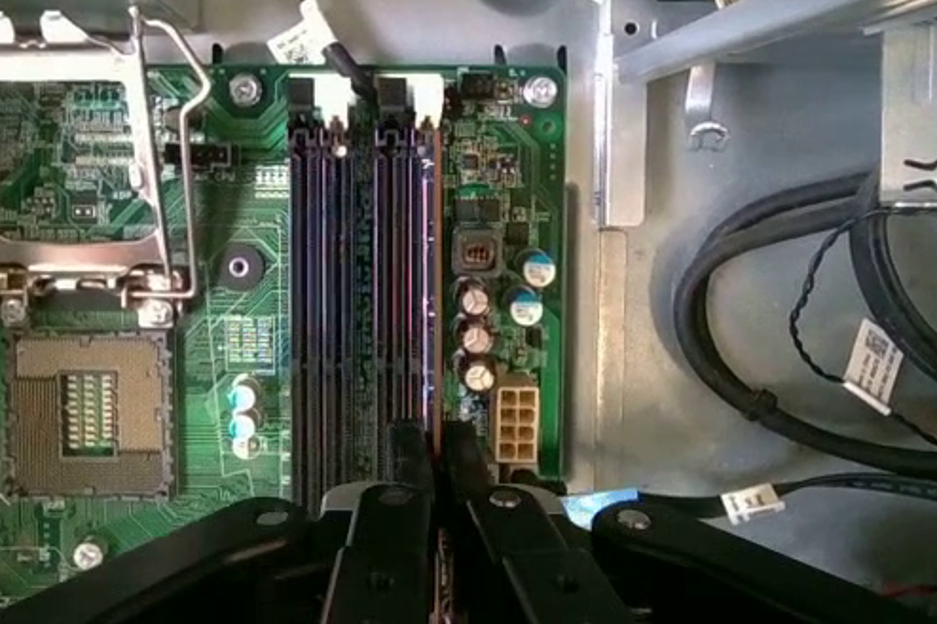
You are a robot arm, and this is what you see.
measured distance the ram at x=423, y=298 to the CPU socket at x=88, y=412 ... 3 inches
